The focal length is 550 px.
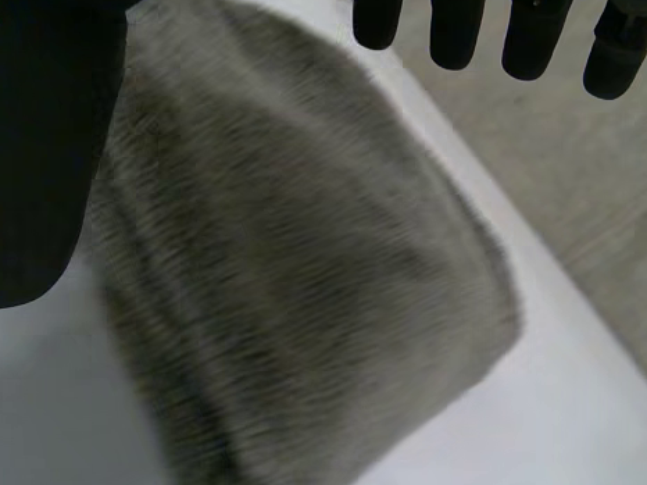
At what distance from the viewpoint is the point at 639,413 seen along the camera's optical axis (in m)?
0.482

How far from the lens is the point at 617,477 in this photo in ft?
1.129

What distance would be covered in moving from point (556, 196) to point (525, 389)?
42.2 centimetres

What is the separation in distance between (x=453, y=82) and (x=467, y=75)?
2.3 centimetres

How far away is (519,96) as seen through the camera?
28.61 inches

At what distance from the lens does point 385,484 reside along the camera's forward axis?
0.199 m

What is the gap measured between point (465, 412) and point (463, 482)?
0.045 meters

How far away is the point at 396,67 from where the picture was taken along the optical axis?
788 mm

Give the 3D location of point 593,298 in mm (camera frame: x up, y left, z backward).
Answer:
(-68, -332, -653)

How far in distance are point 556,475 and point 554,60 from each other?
57.8cm

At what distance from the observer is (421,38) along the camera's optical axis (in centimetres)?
82.6

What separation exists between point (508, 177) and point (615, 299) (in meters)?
0.208

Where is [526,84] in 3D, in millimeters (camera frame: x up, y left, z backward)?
(211, -271, -720)

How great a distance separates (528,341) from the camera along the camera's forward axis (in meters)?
0.398

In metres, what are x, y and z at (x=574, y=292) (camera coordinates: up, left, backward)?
(-0.060, -0.300, -0.637)

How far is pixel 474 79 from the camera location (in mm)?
770

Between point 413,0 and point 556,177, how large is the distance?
360 millimetres

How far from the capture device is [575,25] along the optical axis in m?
0.687
